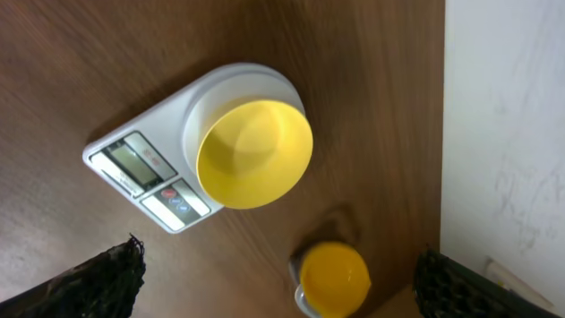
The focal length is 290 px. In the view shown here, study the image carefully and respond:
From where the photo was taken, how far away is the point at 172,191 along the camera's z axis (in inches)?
13.07

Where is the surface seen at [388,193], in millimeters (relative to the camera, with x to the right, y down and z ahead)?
(210, 68, 575)

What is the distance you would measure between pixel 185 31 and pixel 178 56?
0.081ft

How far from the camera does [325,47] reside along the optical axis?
351 mm

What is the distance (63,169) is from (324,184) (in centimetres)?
34.3

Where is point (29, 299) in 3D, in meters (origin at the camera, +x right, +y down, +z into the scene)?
(-0.052, 0.029, 0.059)

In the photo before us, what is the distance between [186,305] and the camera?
0.472 metres

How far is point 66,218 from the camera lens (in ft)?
1.027

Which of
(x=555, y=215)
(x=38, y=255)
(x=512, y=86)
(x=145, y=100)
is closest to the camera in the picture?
(x=145, y=100)

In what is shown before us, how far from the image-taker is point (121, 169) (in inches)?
11.67

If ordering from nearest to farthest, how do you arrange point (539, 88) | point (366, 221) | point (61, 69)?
point (61, 69) < point (539, 88) < point (366, 221)

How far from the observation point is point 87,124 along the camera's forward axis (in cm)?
27.7

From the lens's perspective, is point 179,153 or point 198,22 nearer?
point 198,22

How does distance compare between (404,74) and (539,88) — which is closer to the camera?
(539,88)

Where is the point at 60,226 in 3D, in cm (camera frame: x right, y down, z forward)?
(-24.2, 7.3, 31.5)

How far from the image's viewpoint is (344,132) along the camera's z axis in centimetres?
43.6

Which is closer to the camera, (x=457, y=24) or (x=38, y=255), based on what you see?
(x=38, y=255)

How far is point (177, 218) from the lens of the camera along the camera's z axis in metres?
0.356

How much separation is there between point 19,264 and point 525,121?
648 millimetres

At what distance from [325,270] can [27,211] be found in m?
0.421

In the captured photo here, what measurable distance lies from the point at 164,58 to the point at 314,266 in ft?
1.311

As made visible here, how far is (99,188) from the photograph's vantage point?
31.3 centimetres

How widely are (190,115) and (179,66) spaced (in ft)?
0.168
